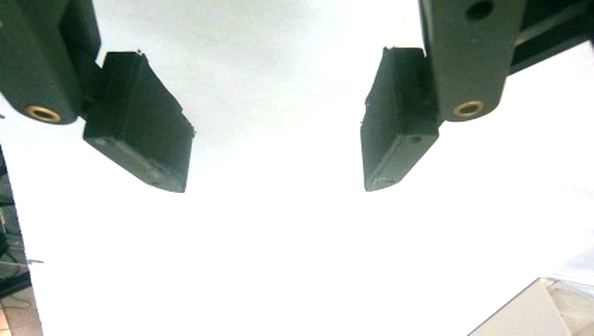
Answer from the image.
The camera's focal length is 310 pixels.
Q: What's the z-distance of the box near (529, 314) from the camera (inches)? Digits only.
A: 11.0
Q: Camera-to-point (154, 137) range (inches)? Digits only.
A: 3.3
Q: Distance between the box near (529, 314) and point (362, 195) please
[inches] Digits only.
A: 8.6
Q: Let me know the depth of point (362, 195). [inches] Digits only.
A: 8.2
